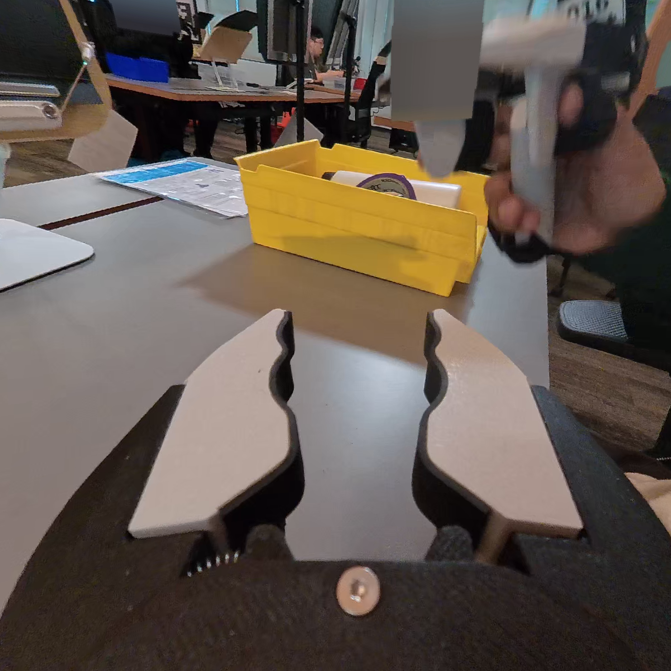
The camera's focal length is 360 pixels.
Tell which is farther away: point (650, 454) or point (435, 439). Point (650, 454).
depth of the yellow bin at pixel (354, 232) 42.0 cm.
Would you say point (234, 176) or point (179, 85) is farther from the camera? Point (179, 85).
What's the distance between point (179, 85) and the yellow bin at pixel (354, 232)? 254.1 cm.
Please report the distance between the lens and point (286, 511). 7.7 cm.
